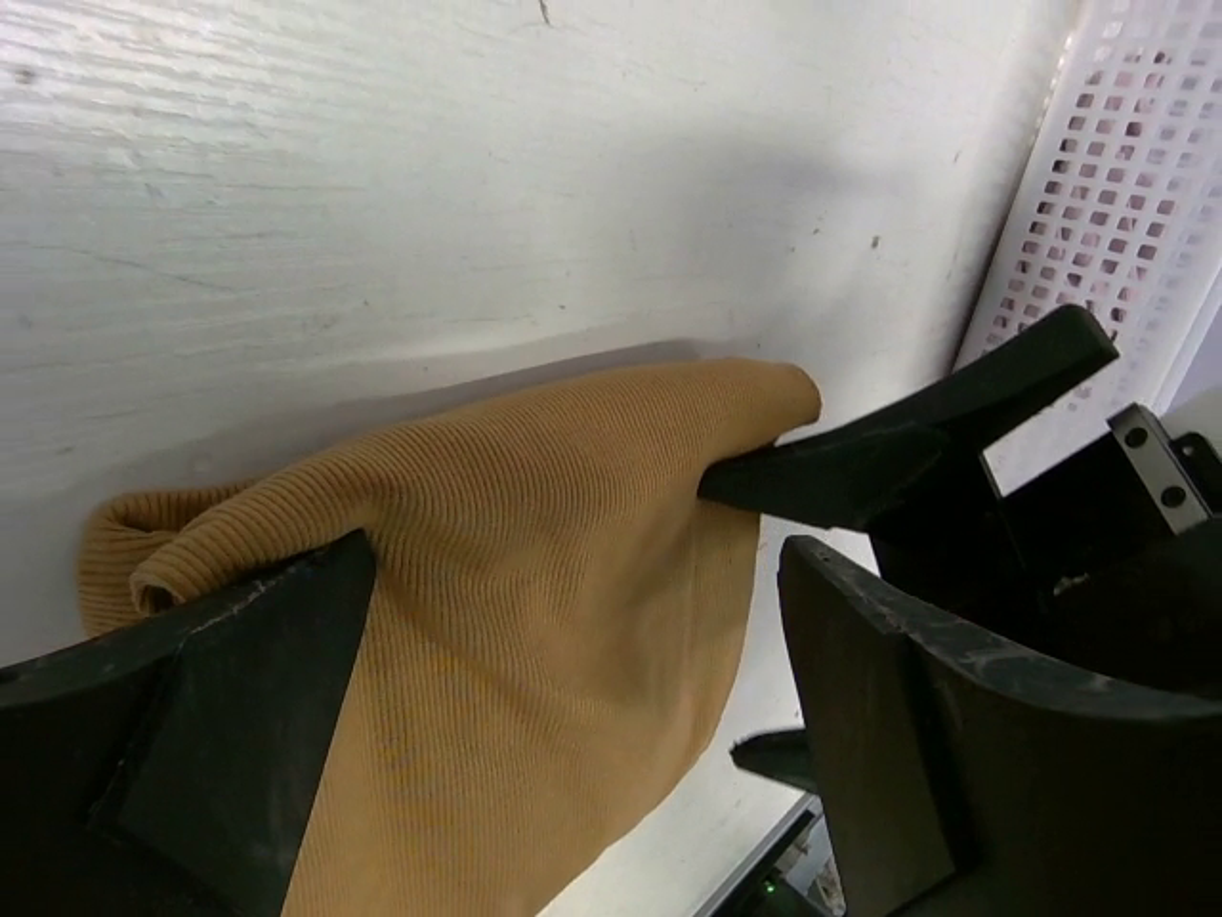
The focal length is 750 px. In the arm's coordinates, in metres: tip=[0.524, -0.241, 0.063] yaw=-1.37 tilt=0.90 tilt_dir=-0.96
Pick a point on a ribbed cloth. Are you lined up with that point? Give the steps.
Ribbed cloth: at (554, 644)
Going straight down, the gripper lands at: (508, 514)
Error right in the picture ~ 0.009 m
Error up in the picture ~ -0.045 m
Picture right, in the arm's axes = (cos(yaw), sin(yaw)) = (cos(-1.37), sin(-1.37)) = (0.199, -0.980)
Picture up, in the arm's axes = (-sin(yaw), cos(yaw)) = (0.980, 0.199)
Move = error right * picture right + error up * picture up = 0.009 * (0.199, -0.980) + (-0.045) * (0.980, 0.199) = (-0.042, -0.018) m
Target = tip + move = (0.524, -0.241) + (-0.042, -0.018) = (0.482, -0.259) m
Length of the move = sqrt((-0.042)**2 + (-0.018)**2) = 0.046 m
Lined up (within 0.02 m)? 0.046 >= 0.02, so no
